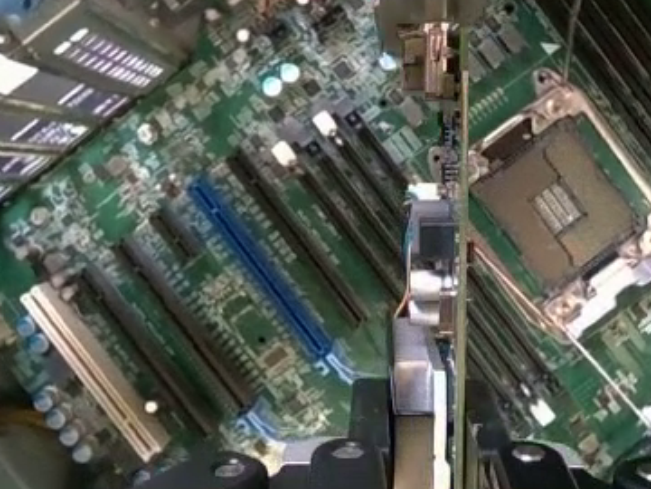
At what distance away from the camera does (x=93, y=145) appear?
0.31 m

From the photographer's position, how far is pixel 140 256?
311mm

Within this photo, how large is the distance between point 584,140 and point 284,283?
5.53 inches

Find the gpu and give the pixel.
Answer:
(451, 234)

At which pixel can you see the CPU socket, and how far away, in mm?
[559,189], 295 mm

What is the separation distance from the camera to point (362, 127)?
0.959 feet

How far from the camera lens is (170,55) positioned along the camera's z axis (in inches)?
11.07

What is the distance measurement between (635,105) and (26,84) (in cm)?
23.4

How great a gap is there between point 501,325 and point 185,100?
0.540 feet

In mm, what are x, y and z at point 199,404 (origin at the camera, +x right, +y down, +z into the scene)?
(-53, 68, 310)

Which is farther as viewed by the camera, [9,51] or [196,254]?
[196,254]

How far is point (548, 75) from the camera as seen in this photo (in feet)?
0.96

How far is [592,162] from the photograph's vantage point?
29.3 centimetres

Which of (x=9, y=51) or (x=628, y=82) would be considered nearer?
(x=9, y=51)

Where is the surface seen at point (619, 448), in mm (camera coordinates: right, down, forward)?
(127, 88, 303)

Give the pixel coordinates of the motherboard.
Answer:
[239,234]

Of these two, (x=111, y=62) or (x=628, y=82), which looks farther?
(x=628, y=82)

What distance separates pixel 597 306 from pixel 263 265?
0.14 metres

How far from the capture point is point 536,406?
0.29 meters

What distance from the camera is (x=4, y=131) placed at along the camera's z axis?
0.25 meters
